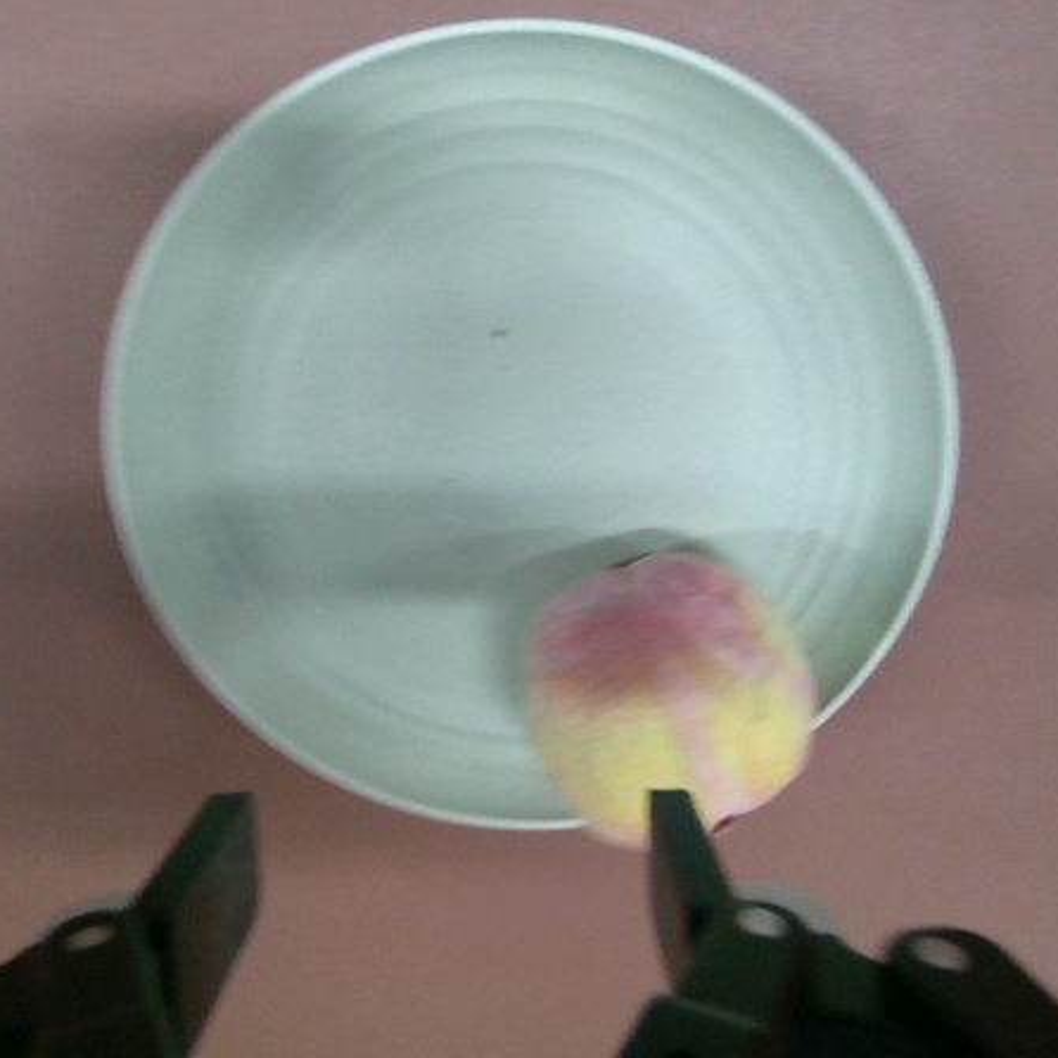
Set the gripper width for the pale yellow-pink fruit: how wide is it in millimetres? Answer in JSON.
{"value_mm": 70}
